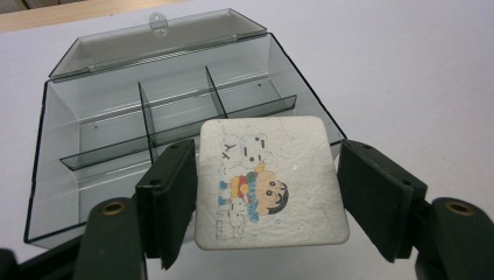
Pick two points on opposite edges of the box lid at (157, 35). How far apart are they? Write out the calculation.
Actual size ≈ 19.2 cm
Opposite edges: (62, 59), (242, 15)
Apparent size = sqrt((242 - 62)^2 + (59 - 15)^2) = 185 px
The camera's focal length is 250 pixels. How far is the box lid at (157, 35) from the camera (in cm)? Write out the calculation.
Distance from the camera = focal length * actual size / apparent size = 250 * 19.2 / 185 = 25.9 cm
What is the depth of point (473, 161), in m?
0.202
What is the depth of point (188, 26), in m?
0.298
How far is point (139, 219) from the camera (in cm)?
6.3
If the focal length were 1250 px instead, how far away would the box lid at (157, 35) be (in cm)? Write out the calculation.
Distance from the camera = focal length * actual size / apparent size = 1250 * 19.2 / 185 = 129.7 cm
